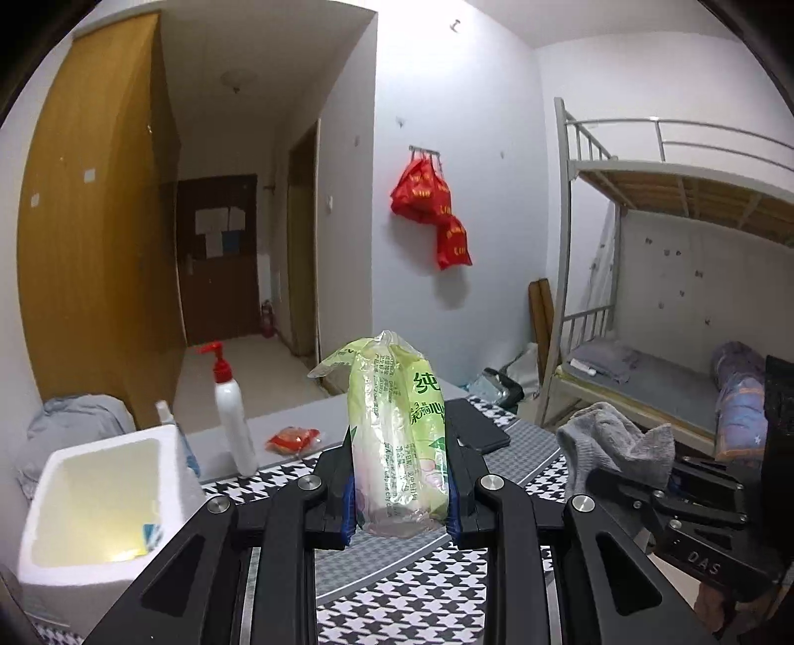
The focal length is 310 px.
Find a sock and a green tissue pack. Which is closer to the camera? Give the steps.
Sock: at (616, 447), depth: about 14.4 cm
Green tissue pack: at (397, 437), depth: about 9.1 cm
Comparison: 9.1 < 14.4
Closer: green tissue pack
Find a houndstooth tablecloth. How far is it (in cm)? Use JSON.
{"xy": [427, 586], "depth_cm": 24.1}
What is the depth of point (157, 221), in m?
1.804
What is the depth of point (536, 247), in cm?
213.6
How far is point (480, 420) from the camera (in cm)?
53.2
